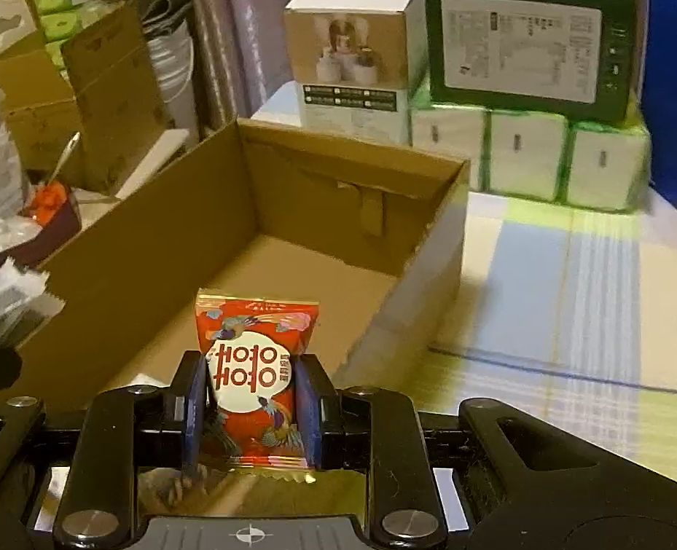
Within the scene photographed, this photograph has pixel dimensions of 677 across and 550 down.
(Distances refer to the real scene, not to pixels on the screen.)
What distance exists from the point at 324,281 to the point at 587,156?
0.291 m

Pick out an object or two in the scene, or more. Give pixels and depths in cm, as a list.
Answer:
- red snack packet [255,366]: 13.9 cm
- checked tablecloth [616,286]: 45.5 cm

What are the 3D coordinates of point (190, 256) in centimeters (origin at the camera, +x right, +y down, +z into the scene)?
(-12.8, -1.5, 46.1)

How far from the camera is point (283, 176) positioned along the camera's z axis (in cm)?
47.8

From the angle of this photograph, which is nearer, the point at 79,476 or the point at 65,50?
the point at 79,476

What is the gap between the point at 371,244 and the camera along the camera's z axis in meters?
0.475

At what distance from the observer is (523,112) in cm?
49.8

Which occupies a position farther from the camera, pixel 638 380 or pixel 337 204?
pixel 337 204

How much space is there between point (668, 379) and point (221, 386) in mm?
388

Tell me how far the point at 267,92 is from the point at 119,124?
625mm

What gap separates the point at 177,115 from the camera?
163.1cm

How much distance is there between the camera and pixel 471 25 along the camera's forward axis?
46.0cm

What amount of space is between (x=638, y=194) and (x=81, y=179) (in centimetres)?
114.1

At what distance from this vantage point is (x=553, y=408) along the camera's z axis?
37.6 centimetres

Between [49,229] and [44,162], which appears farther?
[44,162]

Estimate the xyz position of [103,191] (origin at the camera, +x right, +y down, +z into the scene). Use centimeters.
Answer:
(-55.3, -19.5, 119.8)

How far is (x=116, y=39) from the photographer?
46.72 inches

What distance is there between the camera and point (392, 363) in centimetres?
33.1
